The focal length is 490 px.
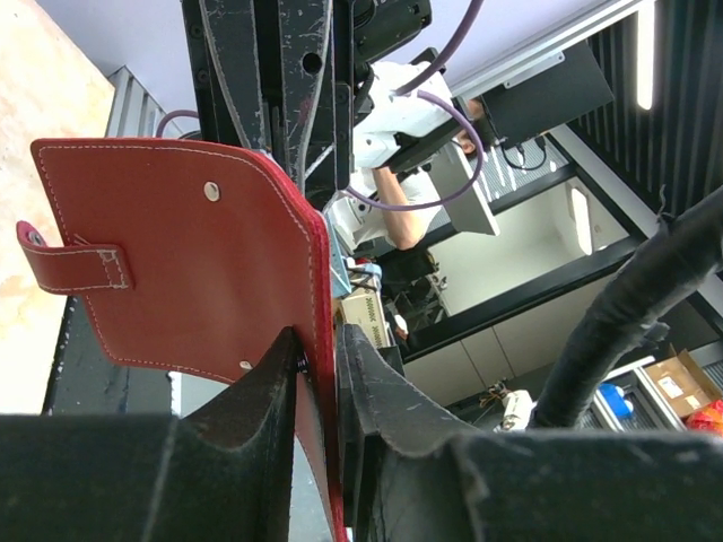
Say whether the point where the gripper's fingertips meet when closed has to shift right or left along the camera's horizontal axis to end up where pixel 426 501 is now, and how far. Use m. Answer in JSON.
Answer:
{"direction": "right", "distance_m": 0.018}

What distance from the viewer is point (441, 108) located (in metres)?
0.52

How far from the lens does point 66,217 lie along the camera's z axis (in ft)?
0.57

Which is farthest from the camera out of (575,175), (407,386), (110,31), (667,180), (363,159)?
(575,175)

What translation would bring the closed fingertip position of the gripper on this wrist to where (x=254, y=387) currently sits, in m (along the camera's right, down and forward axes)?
(-0.009, 0.004, -0.054)

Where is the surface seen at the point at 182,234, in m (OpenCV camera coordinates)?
(-0.062, -0.013, 0.163)

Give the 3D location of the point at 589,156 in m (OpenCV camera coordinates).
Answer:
(2.089, -1.060, 4.664)

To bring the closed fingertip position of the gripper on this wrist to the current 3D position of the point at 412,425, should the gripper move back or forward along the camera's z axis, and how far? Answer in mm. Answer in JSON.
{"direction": "back", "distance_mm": 69}

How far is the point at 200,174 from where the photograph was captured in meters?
0.15

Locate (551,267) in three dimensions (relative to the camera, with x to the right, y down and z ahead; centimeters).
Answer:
(185.1, -3.9, 493.6)

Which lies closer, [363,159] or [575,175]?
[363,159]

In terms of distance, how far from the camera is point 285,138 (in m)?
0.19

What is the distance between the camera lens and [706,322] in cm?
366.9

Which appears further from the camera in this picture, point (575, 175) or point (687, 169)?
point (575, 175)

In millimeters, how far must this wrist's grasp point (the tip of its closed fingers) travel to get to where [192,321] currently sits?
64

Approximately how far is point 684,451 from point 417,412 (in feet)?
0.18

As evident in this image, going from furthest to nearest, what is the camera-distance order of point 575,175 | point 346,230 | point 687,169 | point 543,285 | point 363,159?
point 575,175, point 543,285, point 687,169, point 346,230, point 363,159

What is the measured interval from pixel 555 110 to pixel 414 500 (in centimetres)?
101.0

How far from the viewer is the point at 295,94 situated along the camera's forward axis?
0.620 ft

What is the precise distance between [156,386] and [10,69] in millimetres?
325

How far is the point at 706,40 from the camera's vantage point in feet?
9.41

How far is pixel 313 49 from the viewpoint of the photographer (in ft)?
0.62

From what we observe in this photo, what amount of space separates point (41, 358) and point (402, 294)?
18.132 feet

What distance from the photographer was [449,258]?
18.326ft

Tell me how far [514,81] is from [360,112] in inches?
25.72

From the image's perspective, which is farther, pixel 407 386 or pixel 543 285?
pixel 543 285
